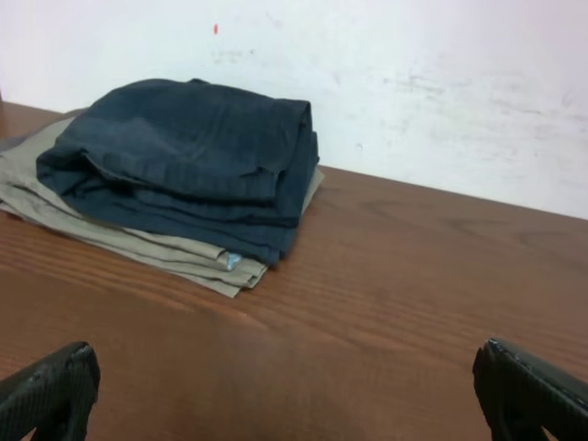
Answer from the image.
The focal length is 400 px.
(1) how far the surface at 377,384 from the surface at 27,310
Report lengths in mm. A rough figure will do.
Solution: 269
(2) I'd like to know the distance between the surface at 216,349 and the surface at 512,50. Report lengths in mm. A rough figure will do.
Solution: 496
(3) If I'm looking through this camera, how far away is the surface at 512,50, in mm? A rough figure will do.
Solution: 497
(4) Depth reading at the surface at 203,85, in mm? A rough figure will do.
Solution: 507
